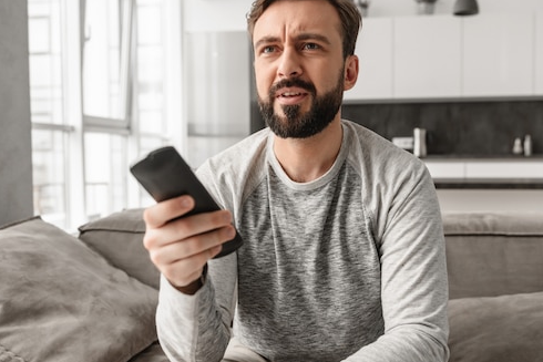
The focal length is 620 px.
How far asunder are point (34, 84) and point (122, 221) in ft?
6.39

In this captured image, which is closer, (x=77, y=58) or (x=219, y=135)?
(x=77, y=58)

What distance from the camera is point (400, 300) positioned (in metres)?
1.23

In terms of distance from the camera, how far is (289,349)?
1.36m

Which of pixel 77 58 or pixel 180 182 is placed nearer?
pixel 180 182

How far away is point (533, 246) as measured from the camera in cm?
197

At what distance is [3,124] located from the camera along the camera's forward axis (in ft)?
7.98

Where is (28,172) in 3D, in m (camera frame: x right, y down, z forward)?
(-1.02, -0.04, 2.63)

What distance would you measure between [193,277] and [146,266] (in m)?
1.07

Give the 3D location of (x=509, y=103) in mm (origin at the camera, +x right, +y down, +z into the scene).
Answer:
(2363, -772, 6037)

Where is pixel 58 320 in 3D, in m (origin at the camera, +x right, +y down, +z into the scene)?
(-0.51, 0.34, 1.51)

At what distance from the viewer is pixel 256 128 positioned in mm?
6022

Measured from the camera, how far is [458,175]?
18.2ft

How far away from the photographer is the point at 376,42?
19.3 ft

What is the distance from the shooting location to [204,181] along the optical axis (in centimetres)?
143

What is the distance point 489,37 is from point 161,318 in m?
5.24

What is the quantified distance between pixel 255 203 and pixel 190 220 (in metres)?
0.41

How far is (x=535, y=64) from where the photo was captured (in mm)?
5621

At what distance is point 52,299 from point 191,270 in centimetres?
66

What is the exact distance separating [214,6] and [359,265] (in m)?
5.39

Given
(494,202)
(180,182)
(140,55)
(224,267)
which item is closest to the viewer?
(180,182)

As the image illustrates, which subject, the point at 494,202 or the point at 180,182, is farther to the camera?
the point at 494,202

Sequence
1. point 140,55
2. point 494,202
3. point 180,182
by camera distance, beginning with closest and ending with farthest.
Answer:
1. point 180,182
2. point 494,202
3. point 140,55
